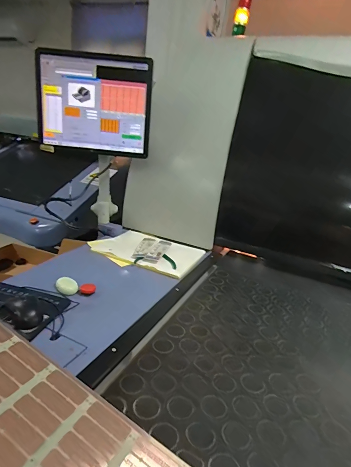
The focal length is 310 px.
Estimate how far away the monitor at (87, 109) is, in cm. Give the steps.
Endpoints: (37, 103), (151, 103)
Real size: about 38.3 cm
Apparent size = 151 - 37 = 114 px
Distance from the camera = focal length * real size / apparent size = 310 * 38.3 / 114 = 104.1 cm
